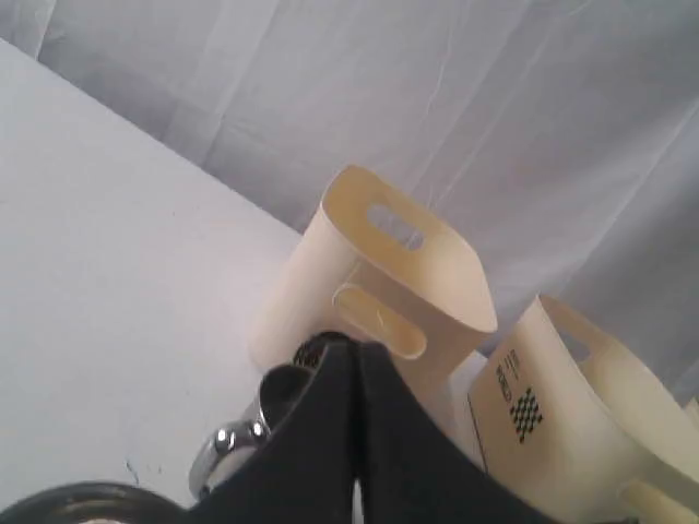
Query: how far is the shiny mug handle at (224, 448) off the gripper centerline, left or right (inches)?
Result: Left by 2.7 inches.
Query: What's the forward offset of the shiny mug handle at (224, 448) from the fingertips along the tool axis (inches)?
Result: 5.2 inches.
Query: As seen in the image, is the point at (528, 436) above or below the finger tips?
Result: Below.
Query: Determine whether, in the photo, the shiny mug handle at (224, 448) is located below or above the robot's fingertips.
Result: Below.
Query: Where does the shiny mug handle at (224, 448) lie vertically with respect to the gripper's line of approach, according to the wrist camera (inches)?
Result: Down by 5.4 inches.
